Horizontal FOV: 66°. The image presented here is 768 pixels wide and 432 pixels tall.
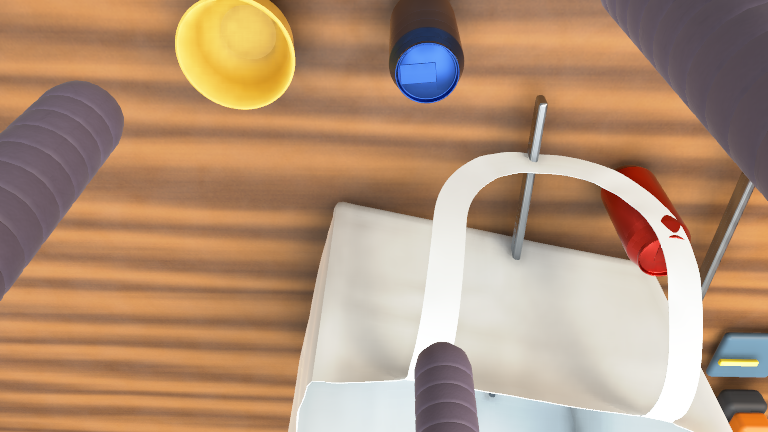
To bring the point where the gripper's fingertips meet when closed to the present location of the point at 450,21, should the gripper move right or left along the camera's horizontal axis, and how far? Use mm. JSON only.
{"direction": "right", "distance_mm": 47}

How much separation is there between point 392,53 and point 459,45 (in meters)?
0.045

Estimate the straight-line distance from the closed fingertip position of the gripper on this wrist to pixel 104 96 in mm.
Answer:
63

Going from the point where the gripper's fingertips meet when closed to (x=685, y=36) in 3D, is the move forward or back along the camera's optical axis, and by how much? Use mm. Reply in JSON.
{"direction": "back", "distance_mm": 67}

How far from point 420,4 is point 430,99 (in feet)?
0.249

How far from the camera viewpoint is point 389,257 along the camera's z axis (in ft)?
1.798

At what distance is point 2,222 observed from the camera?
9.0 centimetres

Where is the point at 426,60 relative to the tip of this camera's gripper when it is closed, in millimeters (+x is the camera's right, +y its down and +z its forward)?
(28, -92, 247)

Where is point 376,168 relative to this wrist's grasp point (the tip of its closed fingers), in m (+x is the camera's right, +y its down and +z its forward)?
(-0.007, -0.035, 0.426)

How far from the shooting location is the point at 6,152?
0.099 m

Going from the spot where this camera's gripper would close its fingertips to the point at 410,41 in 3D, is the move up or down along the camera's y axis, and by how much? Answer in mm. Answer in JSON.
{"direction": "up", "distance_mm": 103}

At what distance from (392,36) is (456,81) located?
6.1 centimetres

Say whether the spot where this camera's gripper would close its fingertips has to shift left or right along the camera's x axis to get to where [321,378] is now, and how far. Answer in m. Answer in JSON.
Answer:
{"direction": "left", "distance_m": 0.045}

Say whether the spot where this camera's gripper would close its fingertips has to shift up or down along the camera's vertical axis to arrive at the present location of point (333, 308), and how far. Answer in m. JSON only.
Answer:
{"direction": "down", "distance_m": 0.086}

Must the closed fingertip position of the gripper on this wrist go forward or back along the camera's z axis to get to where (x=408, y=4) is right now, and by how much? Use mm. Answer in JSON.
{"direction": "forward", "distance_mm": 293}

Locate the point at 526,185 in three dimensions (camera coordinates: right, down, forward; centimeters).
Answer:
(13.0, -2.8, 53.6)

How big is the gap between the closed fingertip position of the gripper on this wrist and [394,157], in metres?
0.421

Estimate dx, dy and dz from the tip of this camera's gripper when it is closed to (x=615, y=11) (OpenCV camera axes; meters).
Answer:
(0.039, -0.024, -0.042)

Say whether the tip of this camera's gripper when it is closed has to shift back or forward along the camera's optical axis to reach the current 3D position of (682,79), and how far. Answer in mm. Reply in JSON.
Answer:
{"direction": "back", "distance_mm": 66}

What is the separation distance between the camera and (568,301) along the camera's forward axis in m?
0.565
